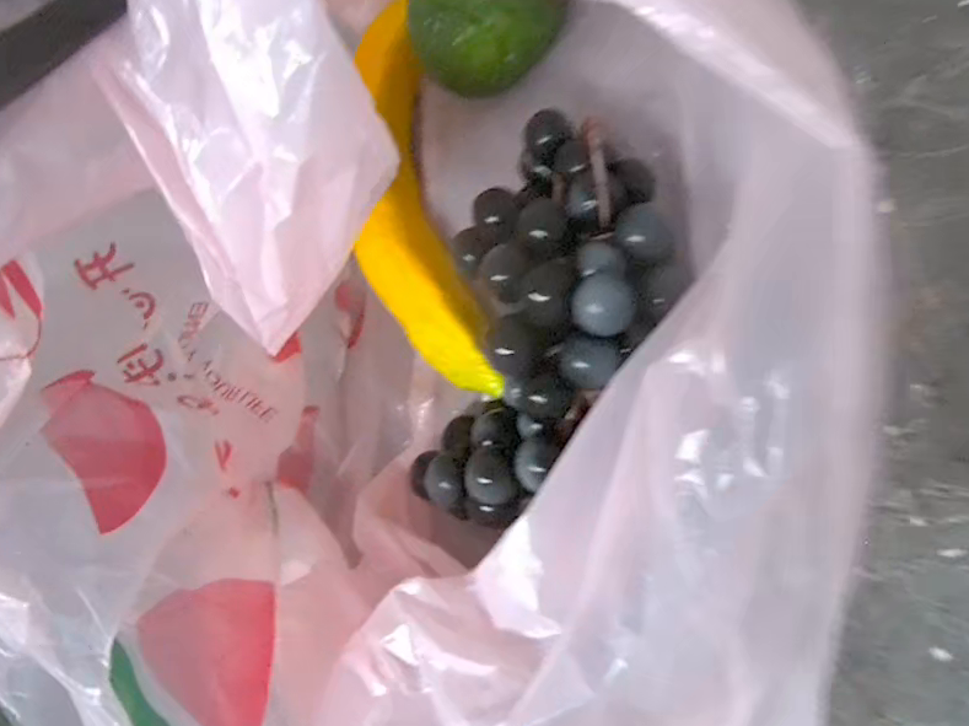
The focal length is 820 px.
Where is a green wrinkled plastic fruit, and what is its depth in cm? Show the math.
Position in the image: (483, 25)
Edges: (408, 2), (541, 60)
Span in pixels = √((541 - 408)² + (60 - 2)²) = 145 px
Actual span ≈ 5.9 cm
Distance = focal length · actual span / span in pixels = 820 · 5.9 / 145 = 33.4 cm
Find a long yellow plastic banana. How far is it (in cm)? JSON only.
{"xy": [426, 275], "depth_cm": 32.0}
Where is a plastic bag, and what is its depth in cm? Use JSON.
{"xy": [156, 409], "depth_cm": 25.5}
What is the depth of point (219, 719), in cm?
22.4
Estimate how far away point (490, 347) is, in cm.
26.2
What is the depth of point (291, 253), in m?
0.216
